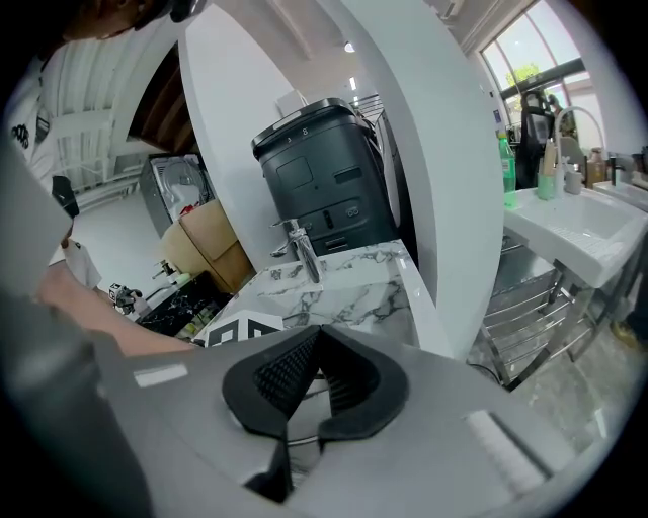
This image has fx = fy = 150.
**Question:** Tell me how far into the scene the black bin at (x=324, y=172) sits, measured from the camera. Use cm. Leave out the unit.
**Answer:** 60.3

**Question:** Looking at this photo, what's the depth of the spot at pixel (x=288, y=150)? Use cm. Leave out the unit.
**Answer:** 59.3

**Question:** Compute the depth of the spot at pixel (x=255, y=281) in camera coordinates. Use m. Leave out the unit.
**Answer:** 0.443

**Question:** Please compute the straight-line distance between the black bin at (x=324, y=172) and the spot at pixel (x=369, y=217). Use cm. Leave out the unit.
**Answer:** 27.2

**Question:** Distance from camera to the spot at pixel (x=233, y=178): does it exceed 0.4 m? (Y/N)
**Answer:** Y

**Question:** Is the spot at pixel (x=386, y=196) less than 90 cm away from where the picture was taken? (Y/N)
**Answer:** Y

